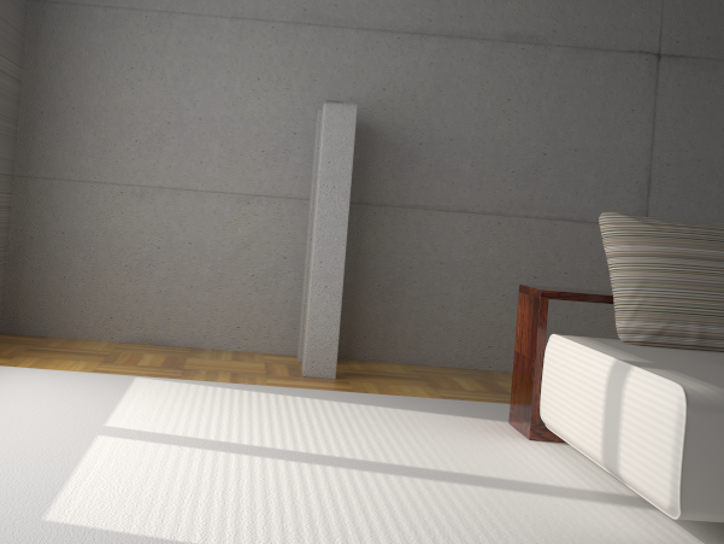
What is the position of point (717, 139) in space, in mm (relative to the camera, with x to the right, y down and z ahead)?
(2505, -944, 7696)

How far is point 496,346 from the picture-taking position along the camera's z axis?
7.61 meters

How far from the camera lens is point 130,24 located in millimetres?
7202

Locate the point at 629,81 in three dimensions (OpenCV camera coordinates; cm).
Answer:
(188, -135, 761)

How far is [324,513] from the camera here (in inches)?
142

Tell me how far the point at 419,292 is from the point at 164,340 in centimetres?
181

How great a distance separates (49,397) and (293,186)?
2774 mm

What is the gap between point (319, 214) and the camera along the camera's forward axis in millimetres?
6469

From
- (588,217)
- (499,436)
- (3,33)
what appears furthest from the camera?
(588,217)

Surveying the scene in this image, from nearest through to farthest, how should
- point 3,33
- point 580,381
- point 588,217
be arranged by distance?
point 580,381, point 3,33, point 588,217

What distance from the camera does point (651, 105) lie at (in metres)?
7.63

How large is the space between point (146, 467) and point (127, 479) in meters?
0.20

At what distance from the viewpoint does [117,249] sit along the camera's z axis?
7284 mm

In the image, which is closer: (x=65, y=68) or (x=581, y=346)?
(x=581, y=346)

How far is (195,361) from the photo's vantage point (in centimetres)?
676

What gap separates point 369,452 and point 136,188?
3400 millimetres

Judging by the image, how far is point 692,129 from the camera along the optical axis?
7.68 metres

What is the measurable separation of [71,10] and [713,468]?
533 centimetres

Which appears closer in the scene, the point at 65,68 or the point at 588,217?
the point at 65,68

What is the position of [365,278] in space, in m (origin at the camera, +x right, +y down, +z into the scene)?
(0.02, 0.04, 7.48)

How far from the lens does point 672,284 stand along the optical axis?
497cm

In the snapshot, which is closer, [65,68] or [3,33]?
[3,33]

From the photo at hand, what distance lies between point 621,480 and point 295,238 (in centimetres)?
370
